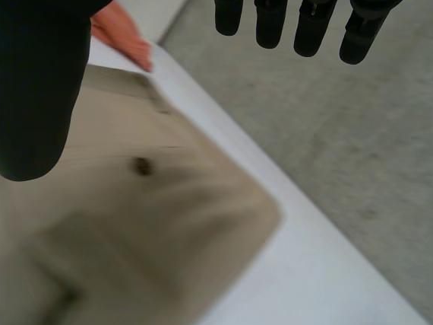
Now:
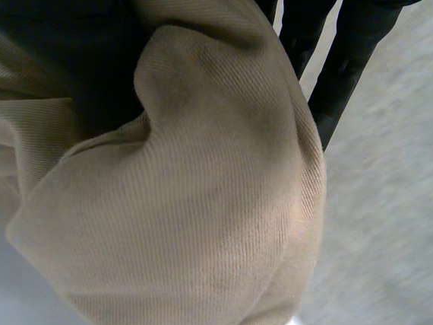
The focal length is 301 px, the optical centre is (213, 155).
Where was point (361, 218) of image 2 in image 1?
[424, 174]
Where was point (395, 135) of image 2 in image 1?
out of view
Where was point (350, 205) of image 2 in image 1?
[412, 164]
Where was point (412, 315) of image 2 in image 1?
out of view
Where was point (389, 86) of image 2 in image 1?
out of view
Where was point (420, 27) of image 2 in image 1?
out of view
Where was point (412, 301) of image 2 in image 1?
out of view
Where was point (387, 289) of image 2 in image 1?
out of view
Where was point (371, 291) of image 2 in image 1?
out of view
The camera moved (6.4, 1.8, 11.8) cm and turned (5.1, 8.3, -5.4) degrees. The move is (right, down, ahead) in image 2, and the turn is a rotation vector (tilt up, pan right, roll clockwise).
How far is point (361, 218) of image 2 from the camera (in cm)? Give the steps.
Match in image 1: (424, 174)
Lens distortion: small
With the camera's turn undone = (424, 174) rotated by (-5.1, -8.3, 5.4) degrees = (363, 215)
Parallax in y = 215 − 218 = -3 px, too small to triangulate
Estimated depth ≈ 50.7 cm
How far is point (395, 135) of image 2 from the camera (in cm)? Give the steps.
Match in image 1: out of view, so can't triangulate
Estimated depth ≈ 51.0 cm
